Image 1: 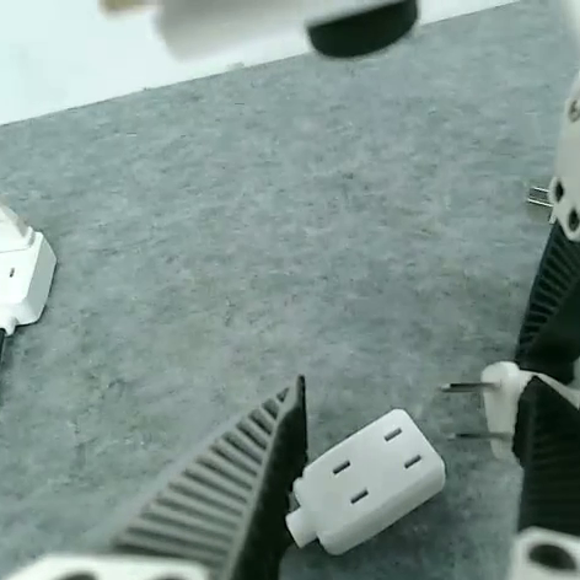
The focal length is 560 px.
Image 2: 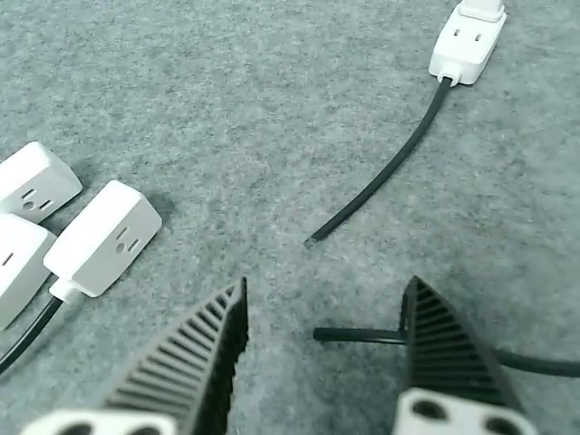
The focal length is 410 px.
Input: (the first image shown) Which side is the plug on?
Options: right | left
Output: right
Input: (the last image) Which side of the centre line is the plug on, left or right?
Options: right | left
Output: left
